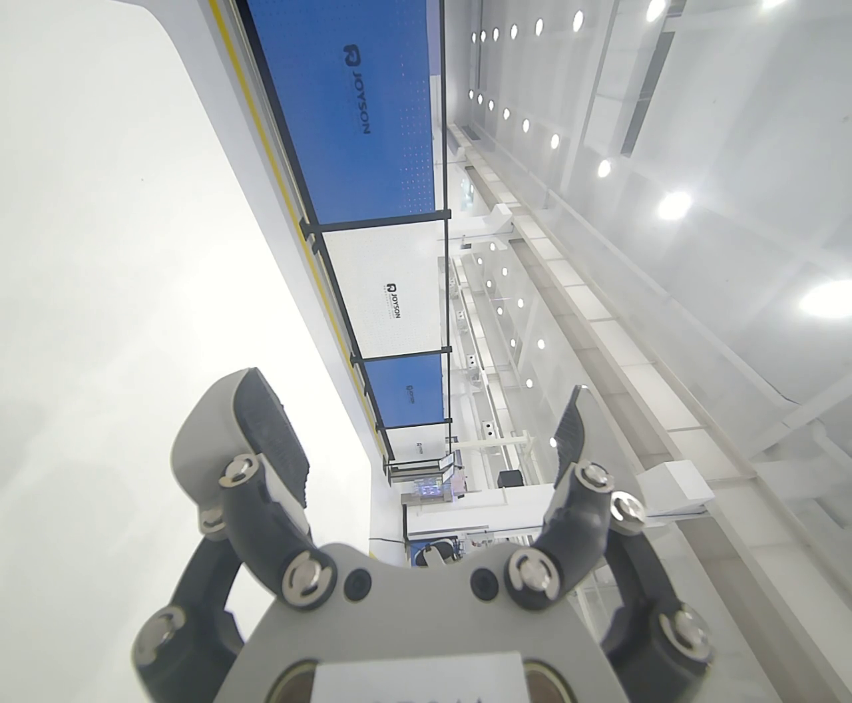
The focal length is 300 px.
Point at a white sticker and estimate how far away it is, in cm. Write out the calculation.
Position in the image: (471, 677)
Edges: (315, 677), (524, 677)
Size in pixels = 524 - 315 = 209 px
Physical size: about 3.3 cm
Depth = focal length * physical size / size in pixels = 300 * 3.3 / 209 = 4.7 cm
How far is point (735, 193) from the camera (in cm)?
212.3
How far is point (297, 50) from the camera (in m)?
1.569
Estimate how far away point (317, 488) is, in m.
0.544
